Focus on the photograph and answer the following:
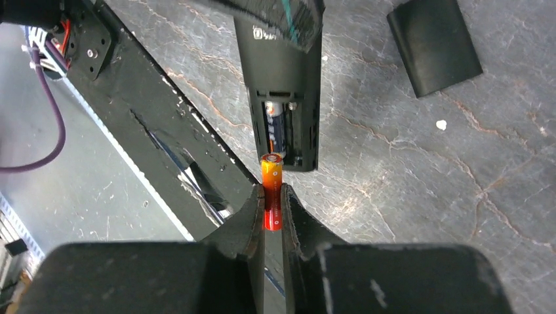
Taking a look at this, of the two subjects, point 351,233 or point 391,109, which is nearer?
point 391,109

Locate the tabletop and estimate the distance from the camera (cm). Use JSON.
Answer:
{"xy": [427, 164], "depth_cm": 20.8}

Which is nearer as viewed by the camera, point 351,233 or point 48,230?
point 351,233

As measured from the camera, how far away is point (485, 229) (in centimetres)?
20.2

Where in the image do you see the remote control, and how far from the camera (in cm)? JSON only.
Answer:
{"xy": [282, 72], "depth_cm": 13.6}

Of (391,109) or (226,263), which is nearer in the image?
(226,263)

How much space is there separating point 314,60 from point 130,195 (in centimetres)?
32.8

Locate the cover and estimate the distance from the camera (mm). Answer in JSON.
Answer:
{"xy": [434, 42], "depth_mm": 181}

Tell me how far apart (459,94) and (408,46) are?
0.05m

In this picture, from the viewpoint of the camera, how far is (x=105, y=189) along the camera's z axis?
38.8 cm

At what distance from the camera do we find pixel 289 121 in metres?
0.16

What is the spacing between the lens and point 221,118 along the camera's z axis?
27.8 cm

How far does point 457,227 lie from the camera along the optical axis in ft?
0.69

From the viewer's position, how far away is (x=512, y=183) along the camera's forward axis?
0.617 ft

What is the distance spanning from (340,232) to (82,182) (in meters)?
0.38

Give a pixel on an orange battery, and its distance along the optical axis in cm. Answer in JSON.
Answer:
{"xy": [272, 190], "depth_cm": 13.4}

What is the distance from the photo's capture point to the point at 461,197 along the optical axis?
20.3 cm

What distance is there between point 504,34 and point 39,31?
1.649 ft

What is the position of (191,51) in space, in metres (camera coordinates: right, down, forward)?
(-0.082, -0.103, 0.274)

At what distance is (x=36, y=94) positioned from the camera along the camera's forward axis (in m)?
0.41

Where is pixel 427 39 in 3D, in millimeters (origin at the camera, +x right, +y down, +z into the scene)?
(98, -77, 183)
